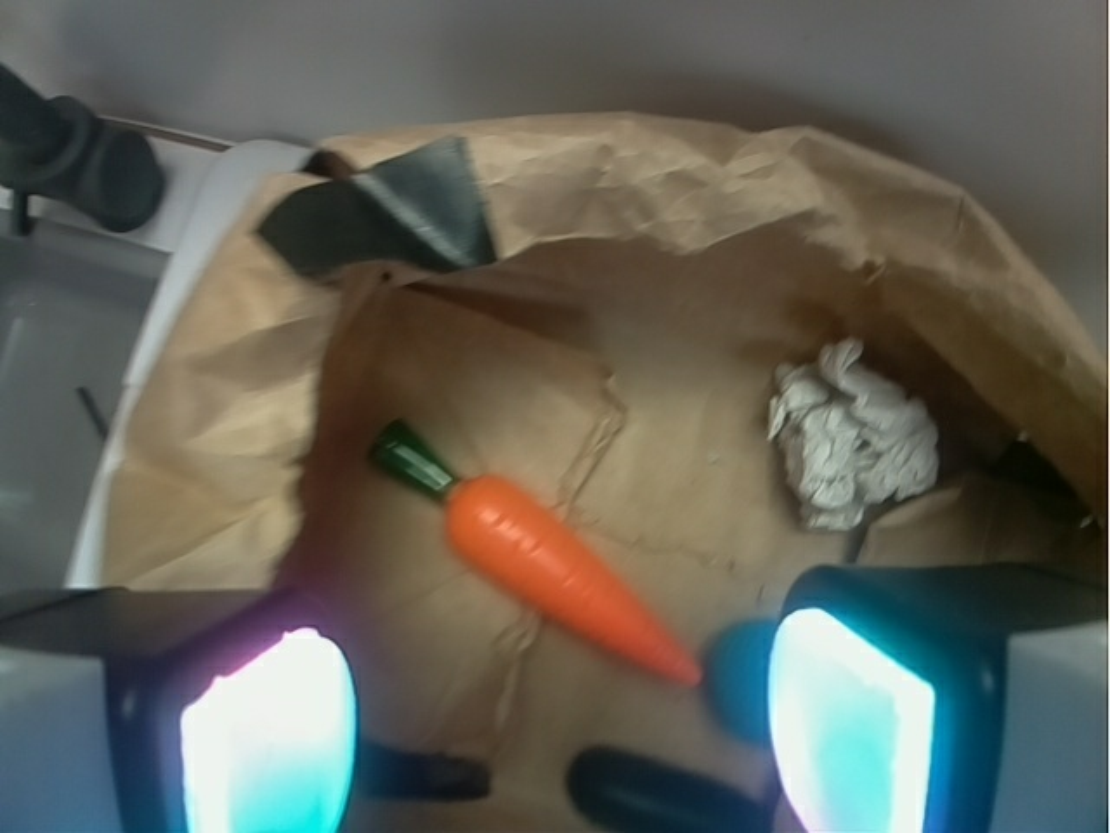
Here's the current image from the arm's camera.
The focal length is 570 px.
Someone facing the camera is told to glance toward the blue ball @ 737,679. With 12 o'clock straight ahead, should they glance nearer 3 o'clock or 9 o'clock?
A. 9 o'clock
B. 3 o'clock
A
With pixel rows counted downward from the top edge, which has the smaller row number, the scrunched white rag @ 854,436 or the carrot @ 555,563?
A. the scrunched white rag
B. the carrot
A
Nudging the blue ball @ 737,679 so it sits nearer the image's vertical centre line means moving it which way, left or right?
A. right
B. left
B
